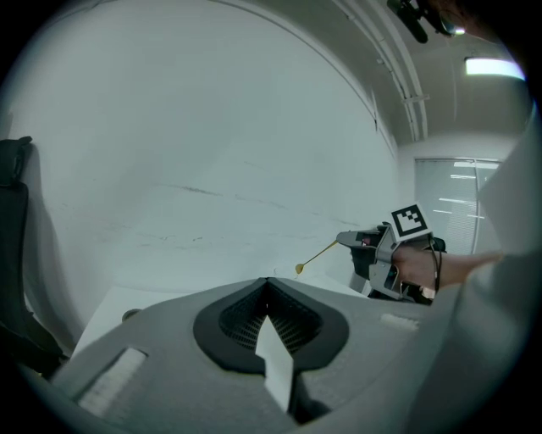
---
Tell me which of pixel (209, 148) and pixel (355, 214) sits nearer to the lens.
Pixel (209, 148) is nearer.
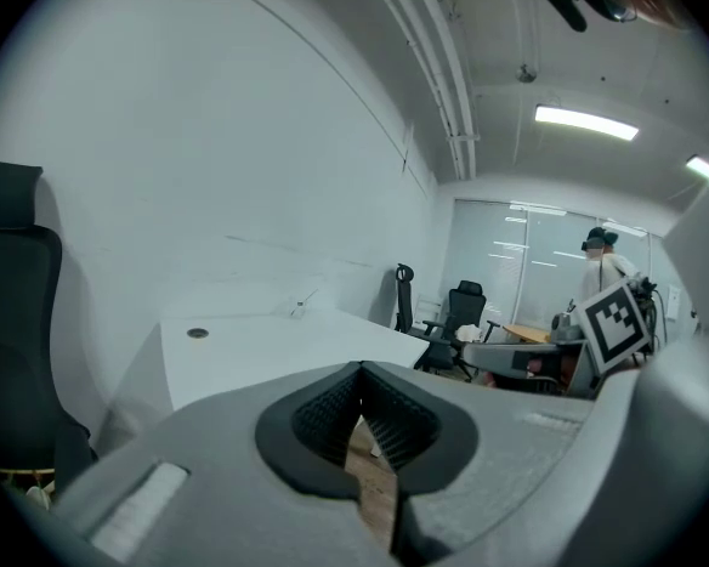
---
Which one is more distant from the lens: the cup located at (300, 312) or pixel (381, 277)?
Pixel (381, 277) is the farther one.
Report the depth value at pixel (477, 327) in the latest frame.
It's roughly 2132 millimetres from the lens.
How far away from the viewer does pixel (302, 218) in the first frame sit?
Estimated at 518 millimetres.
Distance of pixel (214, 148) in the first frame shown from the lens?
Roughly 327 millimetres from the viewpoint.
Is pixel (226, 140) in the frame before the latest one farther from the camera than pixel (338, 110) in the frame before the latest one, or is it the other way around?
The farther one is pixel (338, 110) in the frame before the latest one.
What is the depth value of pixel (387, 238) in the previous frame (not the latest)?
Looks like 179 millimetres.
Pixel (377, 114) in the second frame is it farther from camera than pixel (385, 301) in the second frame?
No
